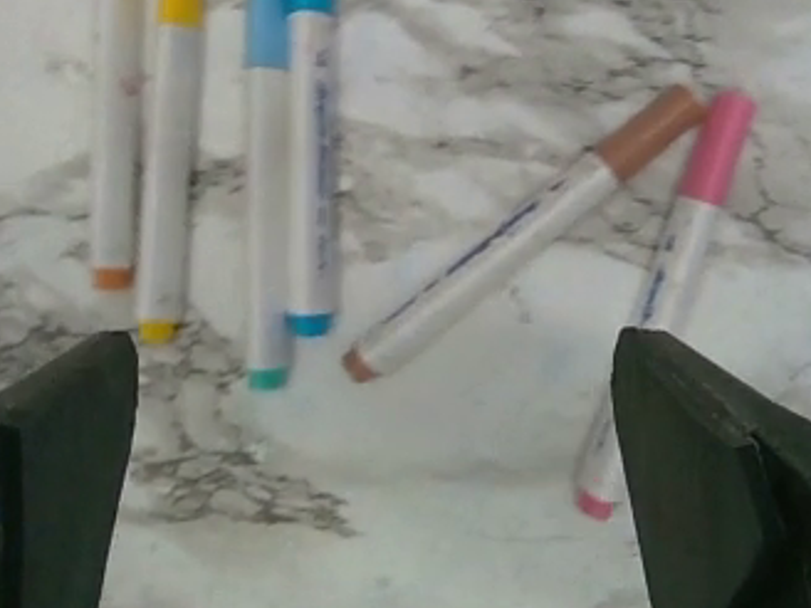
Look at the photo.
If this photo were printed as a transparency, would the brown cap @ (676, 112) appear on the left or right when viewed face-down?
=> Left
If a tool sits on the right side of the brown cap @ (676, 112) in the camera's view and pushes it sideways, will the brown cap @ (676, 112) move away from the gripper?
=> No
